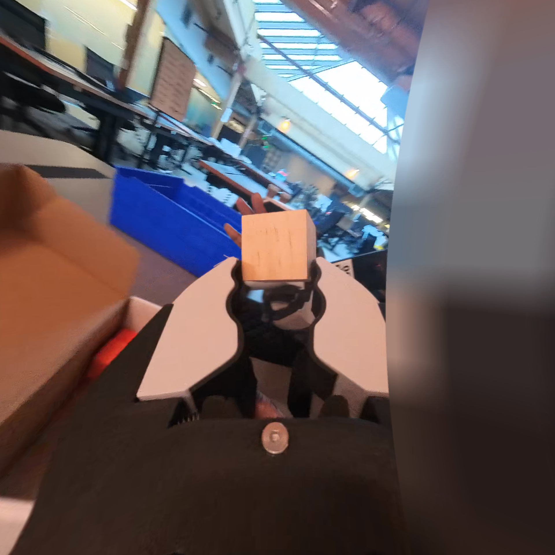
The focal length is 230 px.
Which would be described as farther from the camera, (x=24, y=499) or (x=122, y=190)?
(x=122, y=190)

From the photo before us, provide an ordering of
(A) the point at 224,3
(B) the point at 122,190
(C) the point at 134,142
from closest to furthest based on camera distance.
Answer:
(B) the point at 122,190 < (C) the point at 134,142 < (A) the point at 224,3

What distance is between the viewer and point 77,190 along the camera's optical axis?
0.459 metres

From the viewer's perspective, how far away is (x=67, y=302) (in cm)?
17.9

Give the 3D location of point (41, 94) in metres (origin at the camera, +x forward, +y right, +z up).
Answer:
(2.018, -2.043, 1.587)

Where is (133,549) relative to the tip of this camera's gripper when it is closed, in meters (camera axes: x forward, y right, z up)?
(-0.107, -0.022, -0.052)

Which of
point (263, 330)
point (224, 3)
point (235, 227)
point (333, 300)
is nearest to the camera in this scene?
point (333, 300)

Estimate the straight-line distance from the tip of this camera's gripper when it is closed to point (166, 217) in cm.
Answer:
32.2

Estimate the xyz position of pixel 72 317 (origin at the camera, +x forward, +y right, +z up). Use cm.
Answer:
(17.5, -15.4, -3.0)

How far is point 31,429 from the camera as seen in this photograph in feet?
0.479

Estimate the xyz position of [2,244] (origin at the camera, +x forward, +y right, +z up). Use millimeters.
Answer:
(172, -203, 25)

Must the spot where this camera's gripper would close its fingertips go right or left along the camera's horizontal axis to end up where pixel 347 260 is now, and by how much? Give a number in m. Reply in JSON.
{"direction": "right", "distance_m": 0.089}

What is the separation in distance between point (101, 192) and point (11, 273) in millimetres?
432

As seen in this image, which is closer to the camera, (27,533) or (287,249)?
(27,533)

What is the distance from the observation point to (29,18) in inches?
79.03

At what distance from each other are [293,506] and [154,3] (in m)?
5.267

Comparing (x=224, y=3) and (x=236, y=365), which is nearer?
(x=236, y=365)

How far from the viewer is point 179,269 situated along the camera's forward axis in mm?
418

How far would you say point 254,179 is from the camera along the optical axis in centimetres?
282.1

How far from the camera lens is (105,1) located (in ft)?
12.347

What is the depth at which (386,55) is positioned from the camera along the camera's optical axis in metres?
3.294

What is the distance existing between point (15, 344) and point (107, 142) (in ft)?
11.576

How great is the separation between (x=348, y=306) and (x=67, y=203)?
0.764 ft

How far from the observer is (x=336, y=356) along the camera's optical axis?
0.071 m

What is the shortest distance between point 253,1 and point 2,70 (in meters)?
5.652

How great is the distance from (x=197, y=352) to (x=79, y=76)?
307.2 cm

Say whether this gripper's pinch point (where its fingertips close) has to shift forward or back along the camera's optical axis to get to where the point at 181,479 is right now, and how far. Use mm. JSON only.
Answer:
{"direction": "back", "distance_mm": 100}
